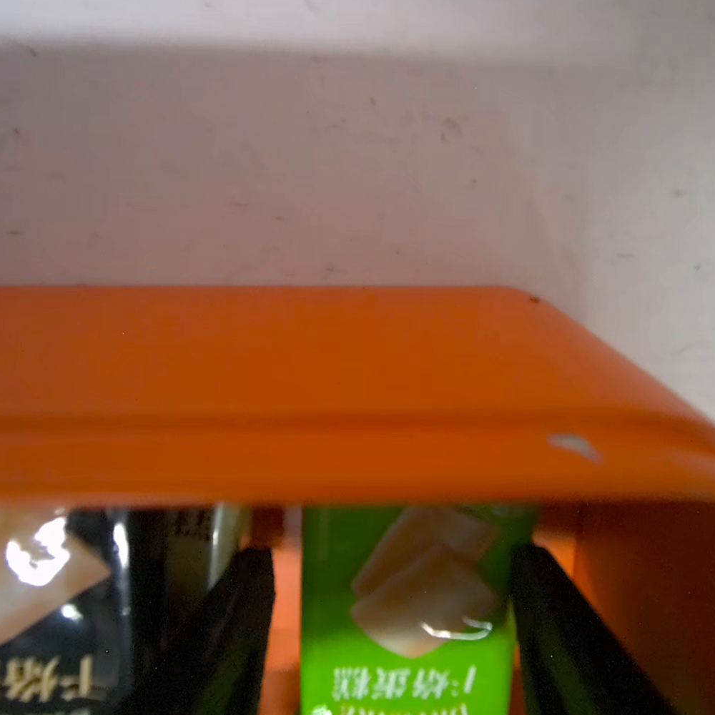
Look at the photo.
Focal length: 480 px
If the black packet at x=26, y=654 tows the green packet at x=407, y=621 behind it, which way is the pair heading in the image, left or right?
left
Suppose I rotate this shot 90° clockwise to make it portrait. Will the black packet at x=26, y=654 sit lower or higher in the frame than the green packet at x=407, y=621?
higher
